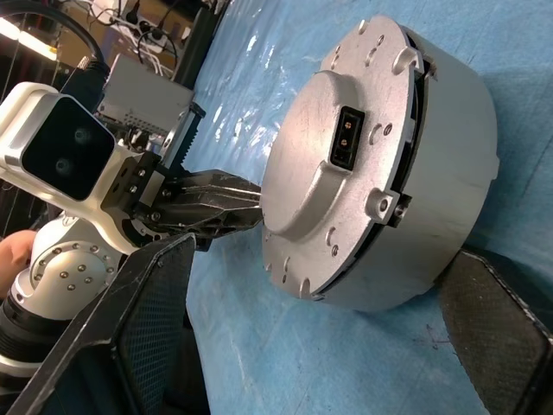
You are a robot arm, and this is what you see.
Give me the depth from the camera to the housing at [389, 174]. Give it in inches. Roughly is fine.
Roughly 3 inches.

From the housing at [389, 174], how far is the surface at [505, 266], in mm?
Around 33 millimetres, point to point.

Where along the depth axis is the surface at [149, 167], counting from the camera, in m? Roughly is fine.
Roughly 0.18 metres from the viewpoint.

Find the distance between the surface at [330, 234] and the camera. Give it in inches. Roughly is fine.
Somewhere near 3 inches.

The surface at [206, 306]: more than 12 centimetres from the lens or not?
Yep.

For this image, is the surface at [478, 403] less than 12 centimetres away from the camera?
Yep.

